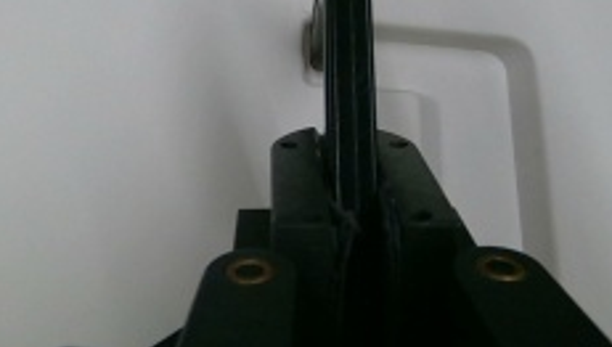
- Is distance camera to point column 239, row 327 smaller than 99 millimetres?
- yes
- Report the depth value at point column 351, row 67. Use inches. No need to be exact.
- 4 inches
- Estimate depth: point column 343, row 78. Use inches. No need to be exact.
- 4 inches
